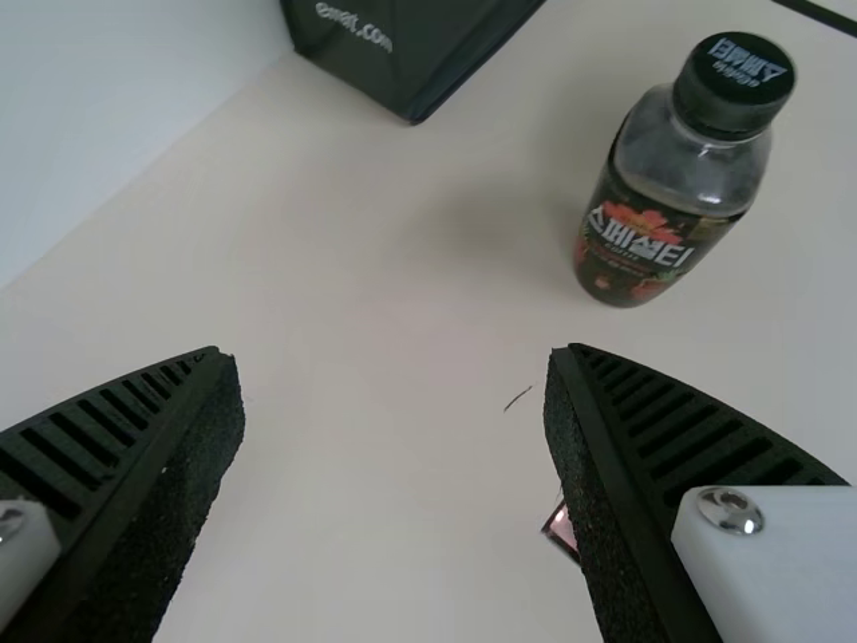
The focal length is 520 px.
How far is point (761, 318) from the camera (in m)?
0.328
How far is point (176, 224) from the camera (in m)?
0.368
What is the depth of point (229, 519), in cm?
29.7
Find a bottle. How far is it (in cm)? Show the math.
Position in the image: (662, 201)
Edges: (613, 142), (754, 197)
Span in pixels = sqrt((754 - 613)^2 + (197 - 142)^2) = 151 px
Actual span ≈ 6.5 cm
Distance from the camera = focal length * actual span / span in pixels = 520 * 6.5 / 151 = 22.4 cm
